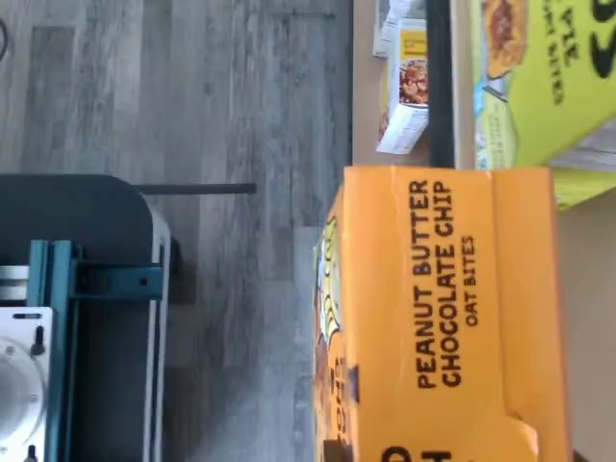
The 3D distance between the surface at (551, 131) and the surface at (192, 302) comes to 85 centimeters.
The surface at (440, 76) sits 37 centimeters from the camera.
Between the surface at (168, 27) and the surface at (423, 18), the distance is 52 centimeters.
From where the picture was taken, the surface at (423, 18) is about 87 centimeters away.
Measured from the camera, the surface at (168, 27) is 113 centimeters away.
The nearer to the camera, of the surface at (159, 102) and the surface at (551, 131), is the surface at (551, 131).
